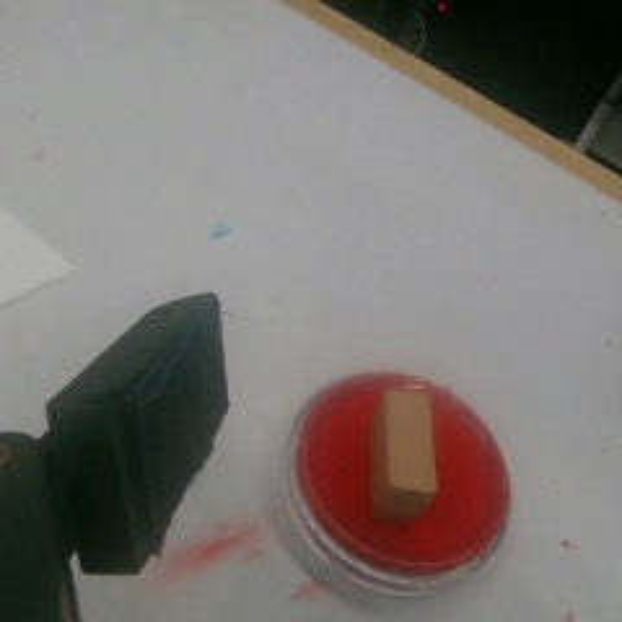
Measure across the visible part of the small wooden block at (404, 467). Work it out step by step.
True size ≈ 4.0 cm
Edge pixels: (404, 392), (404, 522)
Apparent size = 522 - 392 = 130 px
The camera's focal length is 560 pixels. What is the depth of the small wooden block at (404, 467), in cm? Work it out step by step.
Distance from the camera = focal length · true size / apparent size = 560 · 4.0 / 130 = 17.2 cm
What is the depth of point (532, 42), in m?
1.635
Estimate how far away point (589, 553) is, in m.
0.209
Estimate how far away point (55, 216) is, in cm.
24.4
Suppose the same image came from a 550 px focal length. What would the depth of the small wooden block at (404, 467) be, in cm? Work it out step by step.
Distance from the camera = focal length · true size / apparent size = 550 · 4.0 / 130 = 16.9 cm
